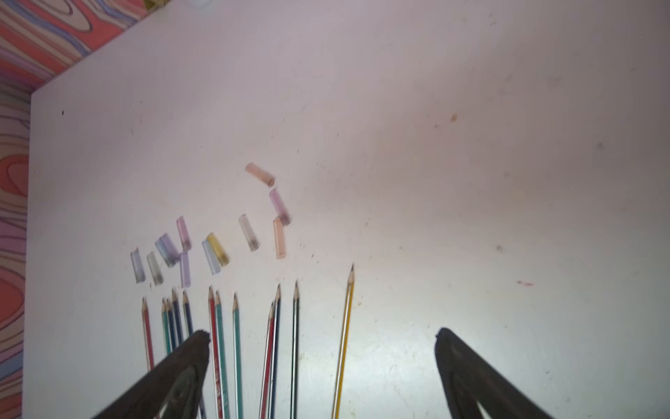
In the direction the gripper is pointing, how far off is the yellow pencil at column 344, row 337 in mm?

around 116 mm

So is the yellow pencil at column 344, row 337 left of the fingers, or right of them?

right

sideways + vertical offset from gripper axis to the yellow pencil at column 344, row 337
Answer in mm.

right by 21 mm, then down by 154 mm

